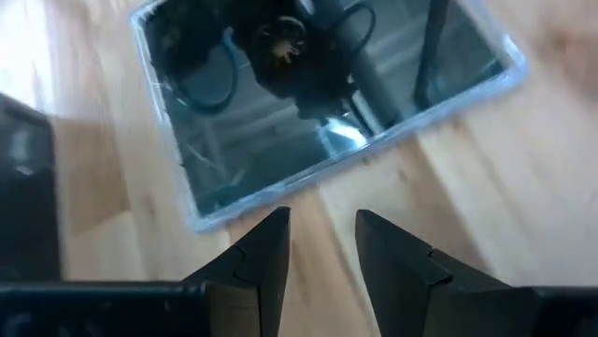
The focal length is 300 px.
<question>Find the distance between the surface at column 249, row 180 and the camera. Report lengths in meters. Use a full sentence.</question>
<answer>Seen from the camera, the surface at column 249, row 180 lies at a depth of 0.131 meters.</answer>
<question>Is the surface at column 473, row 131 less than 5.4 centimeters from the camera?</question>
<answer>no</answer>
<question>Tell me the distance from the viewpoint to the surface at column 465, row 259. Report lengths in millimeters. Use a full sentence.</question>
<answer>Along the camera's viewing axis, the surface at column 465, row 259 is 107 millimeters out.</answer>
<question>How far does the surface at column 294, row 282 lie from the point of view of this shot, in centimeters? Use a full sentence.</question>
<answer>The surface at column 294, row 282 sits 11.9 centimeters from the camera.</answer>
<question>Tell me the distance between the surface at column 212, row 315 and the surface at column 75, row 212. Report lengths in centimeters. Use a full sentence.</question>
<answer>A straight line from the surface at column 212, row 315 to the surface at column 75, row 212 would be 15.4 centimeters long.</answer>
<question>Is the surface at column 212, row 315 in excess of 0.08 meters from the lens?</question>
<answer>no</answer>
